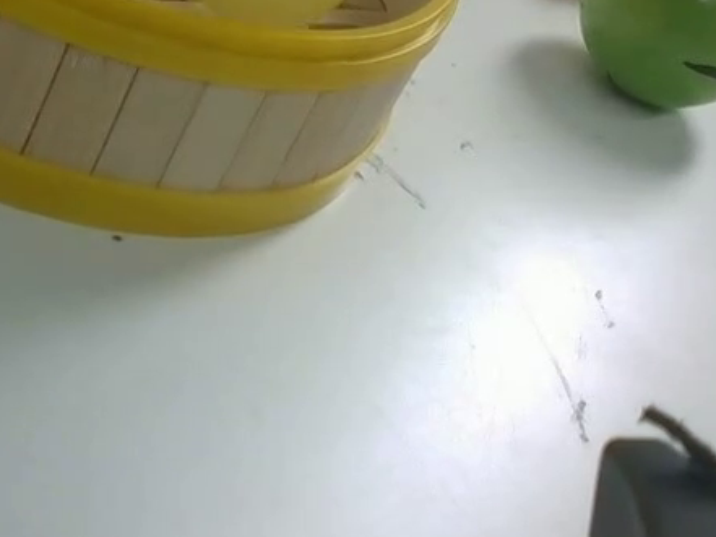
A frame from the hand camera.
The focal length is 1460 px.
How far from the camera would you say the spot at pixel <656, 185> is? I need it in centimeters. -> 55.8 centimeters
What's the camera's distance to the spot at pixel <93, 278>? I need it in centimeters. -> 36.8 centimeters
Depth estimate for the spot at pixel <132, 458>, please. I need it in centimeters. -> 33.0 centimeters
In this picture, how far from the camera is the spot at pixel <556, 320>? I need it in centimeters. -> 45.7 centimeters
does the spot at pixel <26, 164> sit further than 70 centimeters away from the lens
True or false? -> False
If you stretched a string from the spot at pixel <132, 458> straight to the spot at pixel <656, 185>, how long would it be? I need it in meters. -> 0.288 meters
